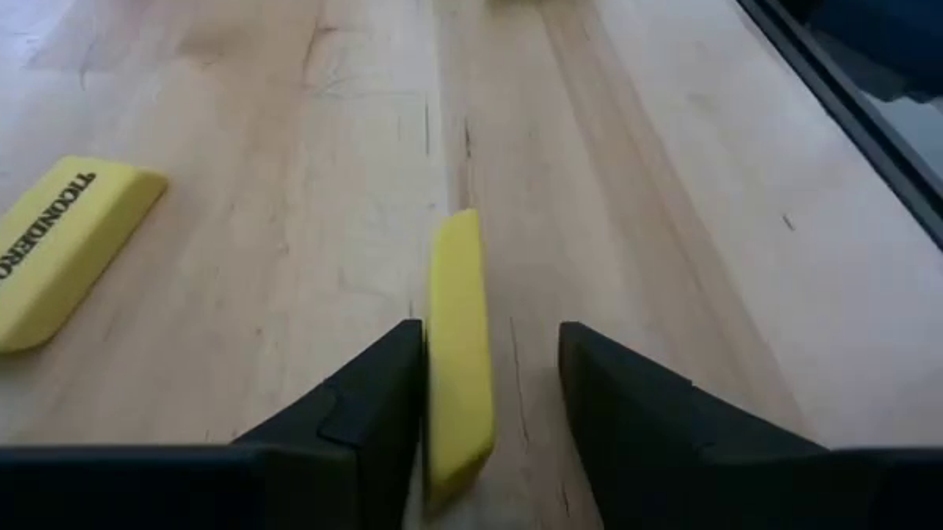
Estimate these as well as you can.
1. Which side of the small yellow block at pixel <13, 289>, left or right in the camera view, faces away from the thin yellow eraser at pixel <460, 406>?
left
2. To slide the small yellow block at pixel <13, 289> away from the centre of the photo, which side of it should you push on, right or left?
right
